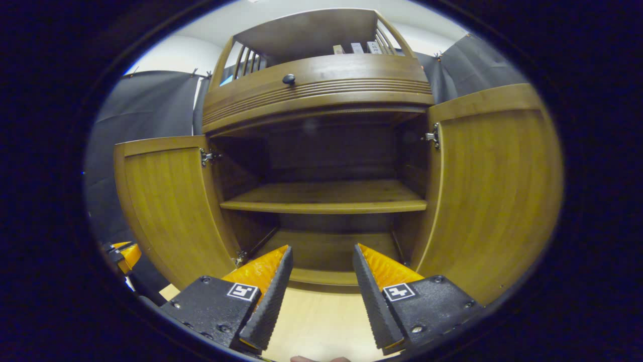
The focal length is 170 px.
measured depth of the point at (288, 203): 15.3 inches.
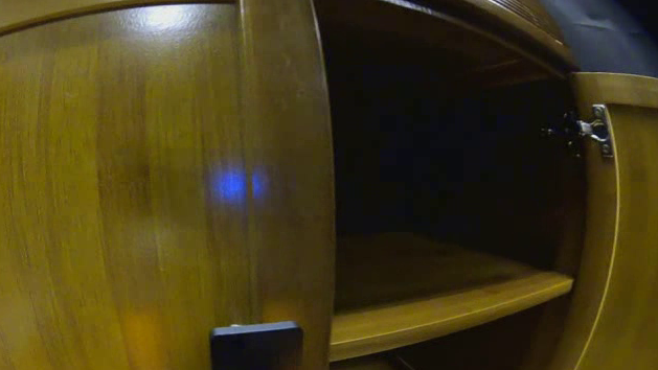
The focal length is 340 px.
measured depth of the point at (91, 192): 3.8 inches.
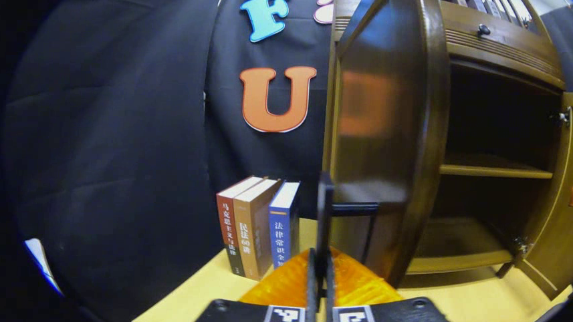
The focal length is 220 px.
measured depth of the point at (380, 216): 5.7 inches.
